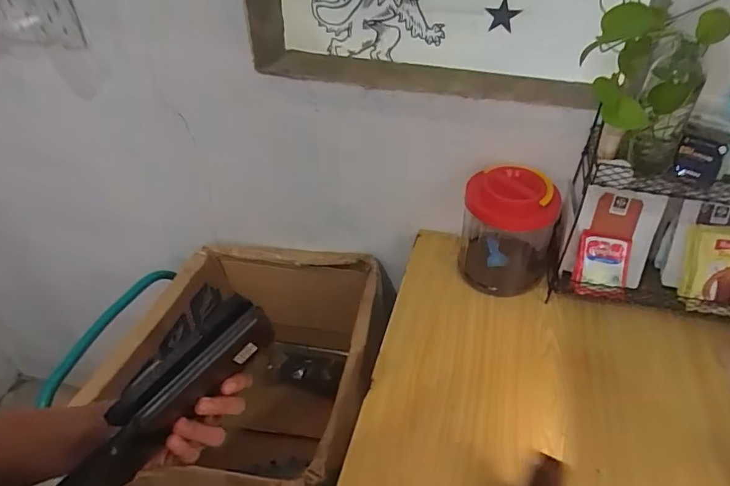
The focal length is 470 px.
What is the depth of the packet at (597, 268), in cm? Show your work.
Edges: (605, 236), (595, 297)
Physical size ≈ 9.4 cm
Size in pixels = √((605 - 595)² + (297 - 236)²) = 62 px
Depth = focal length × physical size / size in pixels = 470 × 9.4 / 62 = 71.3 cm
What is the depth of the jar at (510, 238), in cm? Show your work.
Edges: (509, 164), (509, 297)
Physical size ≈ 21.2 cm
Size in pixels = 297 - 164 = 133 px
Depth = focal length × physical size / size in pixels = 470 × 21.2 / 133 = 74.9 cm
